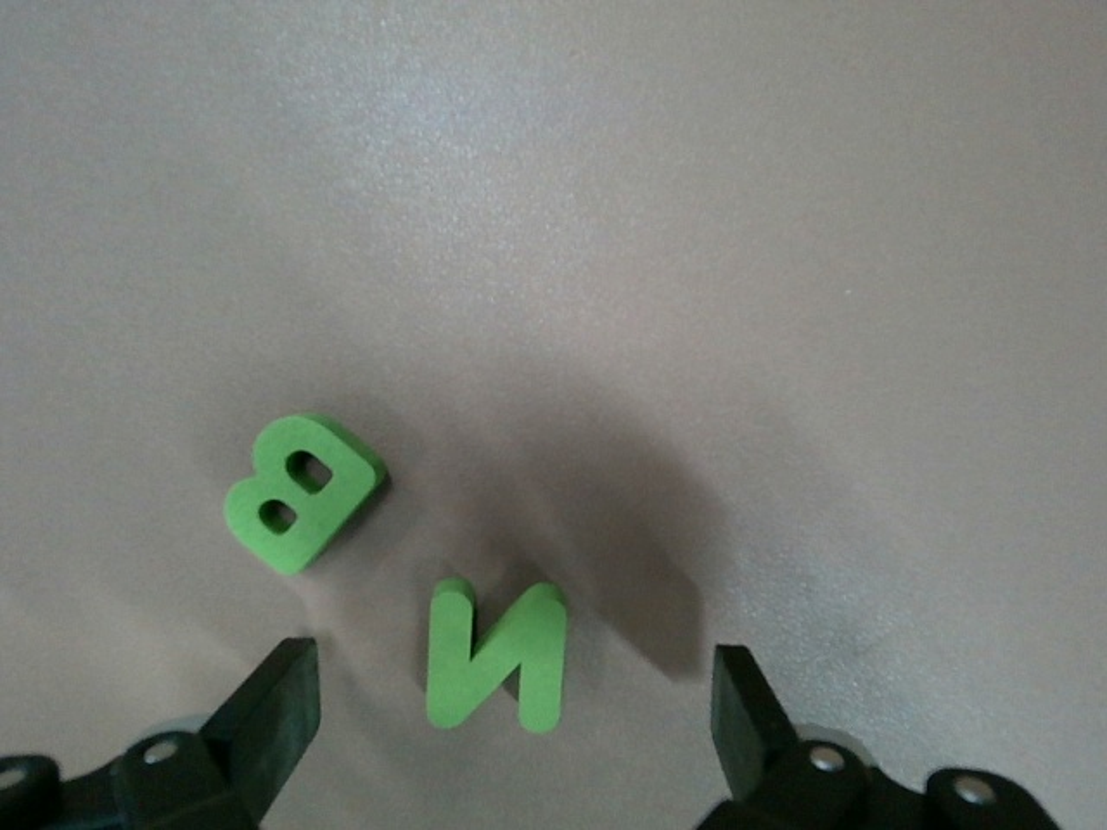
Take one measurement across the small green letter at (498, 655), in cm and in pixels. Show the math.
Real span: about 2.9 cm
Edges: (430, 653), (563, 658)
Apparent span = sqrt((563 - 430)^2 + (658 - 653)^2) = 133 px
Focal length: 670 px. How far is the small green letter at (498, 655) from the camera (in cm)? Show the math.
Distance from the camera = focal length * real span / apparent span = 670 * 2.9 / 133 = 14.6 cm
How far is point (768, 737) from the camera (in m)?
0.11
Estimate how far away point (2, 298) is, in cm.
14.0
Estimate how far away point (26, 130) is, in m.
0.14
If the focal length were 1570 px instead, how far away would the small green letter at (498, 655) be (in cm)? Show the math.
Distance from the camera = focal length * real span / apparent span = 1570 * 2.9 / 133 = 34.2 cm
